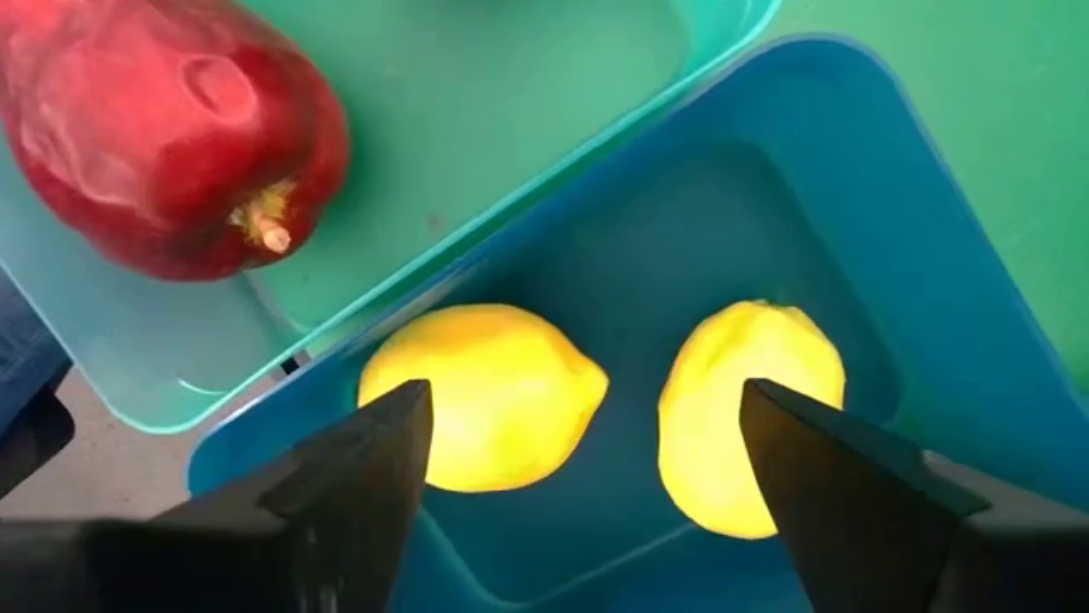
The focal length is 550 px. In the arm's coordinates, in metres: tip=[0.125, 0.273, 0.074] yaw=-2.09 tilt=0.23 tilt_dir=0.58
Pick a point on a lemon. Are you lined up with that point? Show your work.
Lemon: at (516, 383)
Where the gripper would land: (627, 305)
Gap right in the picture ≈ -0.024 m
Gap up in the picture ≈ -0.010 m
Picture right, in the arm's axes = (cos(yaw), sin(yaw)) = (cos(-2.09), sin(-2.09)) = (-0.496, -0.868)
Picture up, in the arm's axes = (-sin(yaw), cos(yaw)) = (0.868, -0.496)
Move = gap right × picture right + gap up × picture up = -0.024 × (-0.496, -0.868) + (-0.010) × (0.868, -0.496) = (0.003, 0.026) m
Target = tip + move = (0.125, 0.273) + (0.003, 0.026) = (0.128, 0.299) m
Length of the move = √(0.003² + 0.026²) = 0.026 m
Lined up (within 0.02 m)? 0.026 ≥ 0.02, so no
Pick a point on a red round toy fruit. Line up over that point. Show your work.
Red round toy fruit: at (176, 125)
Where the gripper would land: (627, 305)
Gap right in the picture ≈ -0.097 m
Gap up in the picture ≈ 0.053 m
Picture right, in the arm's axes = (cos(yaw), sin(yaw)) = (cos(-2.09), sin(-2.09)) = (-0.496, -0.868)
Picture up, in the arm's axes = (-sin(yaw), cos(yaw)) = (0.868, -0.496)
Move = gap right × picture right + gap up × picture up = -0.097 × (-0.496, -0.868) + 0.053 × (0.868, -0.496) = (0.094, 0.058) m
Target = tip + move = (0.125, 0.273) + (0.094, 0.058) = (0.219, 0.331) m
Length of the move = √(0.094² + 0.058²) = 0.110 m
Lined up already (within 0.02 m)? 0.110 ≥ 0.02, so no
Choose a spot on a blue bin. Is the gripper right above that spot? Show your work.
Blue bin: at (780, 198)
Where the gripper would land: (627, 305)
Gap right in the picture ≈ 0.046 m
Gap up in the picture ≈ 0.035 m
Picture right, in the arm's axes = (cos(yaw), sin(yaw)) = (cos(-2.09), sin(-2.09)) = (-0.496, -0.868)
Picture up, in the arm's axes = (-sin(yaw), cos(yaw)) = (0.868, -0.496)
Move = gap right × picture right + gap up × picture up = 0.046 × (-0.496, -0.868) + 0.035 × (0.868, -0.496) = (0.008, -0.057) m
Target = tip + move = (0.125, 0.273) + (0.008, -0.057) = (0.133, 0.216) m
Length of the move = √(0.008² + (-0.057)²) = 0.058 m
Lined up (within 0.02 m)? 0.058 ≥ 0.02, so no
